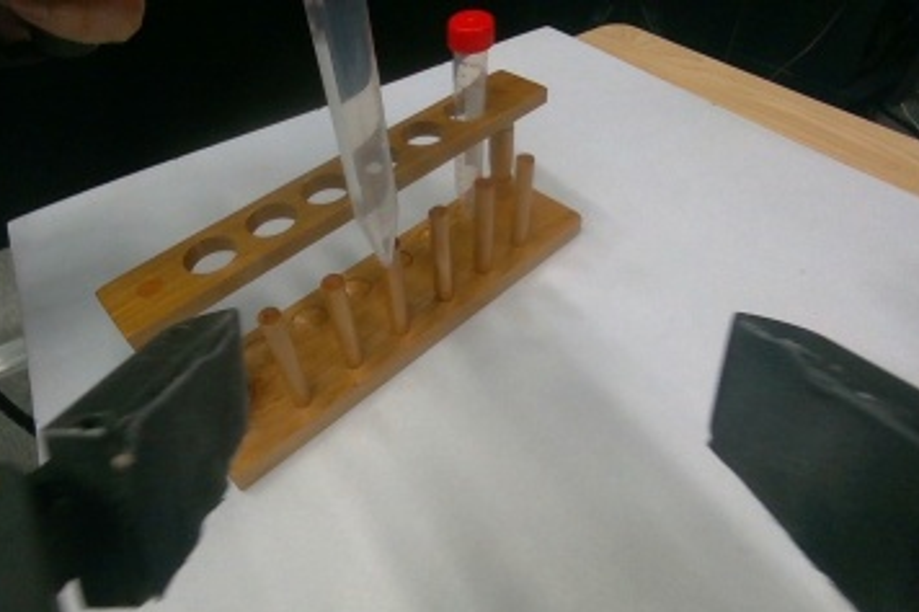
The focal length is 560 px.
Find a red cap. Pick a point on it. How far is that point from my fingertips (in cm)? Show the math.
Where the fingertips would meet: at (466, 342), depth ≈ 11.2 cm
Red cap: at (471, 27), depth ≈ 25.1 cm
Ahead = object depth − fingertip depth = 25.1 − 11.2 = 13.9 cm
Right of the fingertips ≈ 1.3 cm
Down from the fingertips ≈ -13.3 cm
Total distance = √(ahead² + right² + down²) = √(13.9² + 1.3² + (-13.3)²) = 19.3 cm
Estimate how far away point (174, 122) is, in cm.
101.4
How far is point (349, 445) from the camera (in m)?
0.262
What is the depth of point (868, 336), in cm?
27.6
